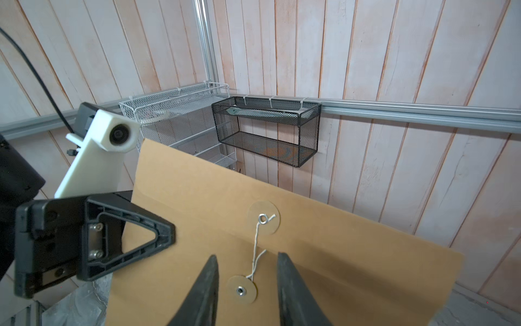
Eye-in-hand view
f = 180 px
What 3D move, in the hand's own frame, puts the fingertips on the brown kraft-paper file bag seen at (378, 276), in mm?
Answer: right by 77 / down by 19 / forward by 7
